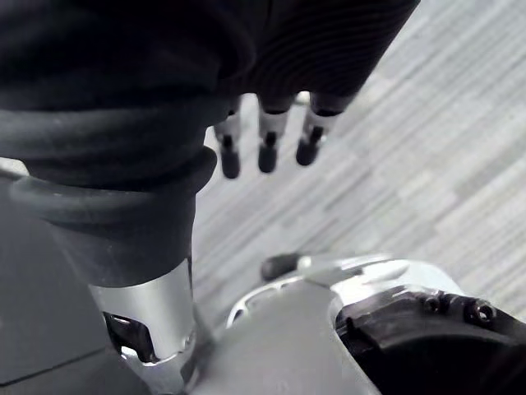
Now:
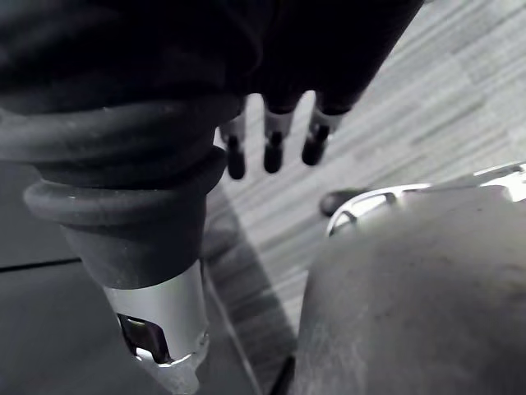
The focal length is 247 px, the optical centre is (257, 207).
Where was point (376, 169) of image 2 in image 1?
[302, 234]
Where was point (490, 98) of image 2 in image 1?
[375, 168]
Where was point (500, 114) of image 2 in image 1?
[386, 180]
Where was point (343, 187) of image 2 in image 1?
[278, 253]
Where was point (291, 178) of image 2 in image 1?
[231, 250]
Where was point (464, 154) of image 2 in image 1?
[367, 214]
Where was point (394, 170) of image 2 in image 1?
[316, 233]
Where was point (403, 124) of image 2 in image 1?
[315, 194]
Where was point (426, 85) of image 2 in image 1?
[326, 163]
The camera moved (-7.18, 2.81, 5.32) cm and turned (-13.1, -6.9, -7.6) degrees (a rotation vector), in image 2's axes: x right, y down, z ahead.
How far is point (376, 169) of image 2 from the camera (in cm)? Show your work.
Same point in image 1: (302, 234)
Lens distortion: small
With the camera's turn undone = (302, 234) rotated by (13.1, 6.9, 7.6) degrees = (333, 185)
Parallax in x = 333 − 376 = -43 px
Pixels from centre = 333 − 257 = 76 px
Depth = (focal length × move right − pixels from centre × move ahead) ÷ parallax = (247 × (-7.18) − 76 × 5.32) ÷ (-43) = (-1773.46 − 404.32) ÷ (-43) = -2177.78 ÷ (-43) = 50.6 cm
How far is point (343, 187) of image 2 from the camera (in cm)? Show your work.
Same point in image 1: (278, 253)
Lens distortion: small
With the camera's turn undone = (278, 253) rotated by (13.1, 6.9, 7.6) degrees = (305, 201)
Parallax in x = 305 − 343 = -38 px
Pixels from centre = 305 − 257 = 48 px
Depth = (focal length × move right − pixels from centre × move ahead) ÷ parallax = (247 × (-7.18) − 48 × 5.32) ÷ (-38) = (-1773.46 − 255.36) ÷ (-38) = -2028.82 ÷ (-38) = 53.4 cm
